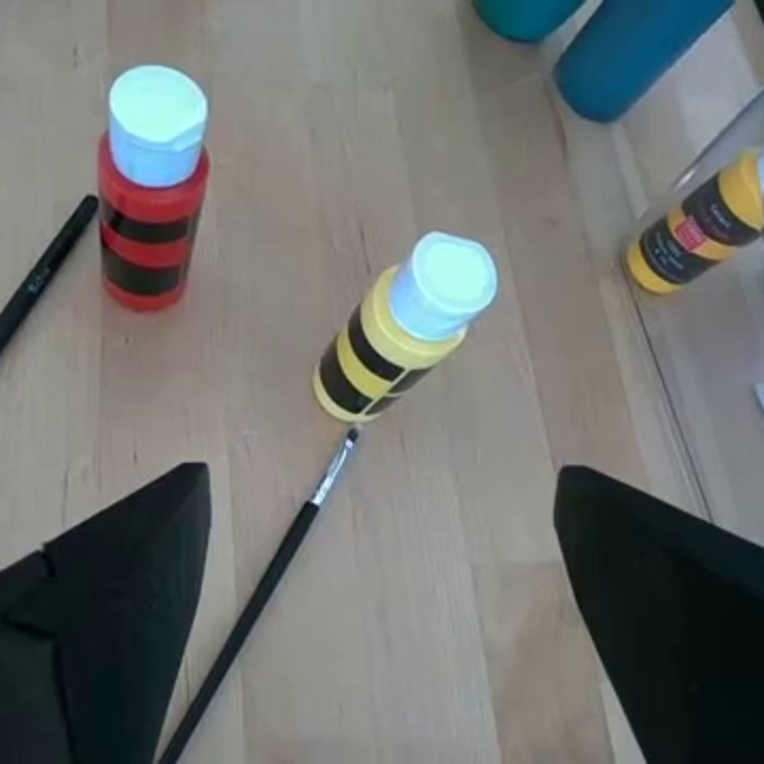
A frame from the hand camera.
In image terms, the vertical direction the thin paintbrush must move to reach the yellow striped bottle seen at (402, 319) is up.
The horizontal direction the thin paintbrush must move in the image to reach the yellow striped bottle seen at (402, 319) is right.
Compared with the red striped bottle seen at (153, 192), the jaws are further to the right in the image.
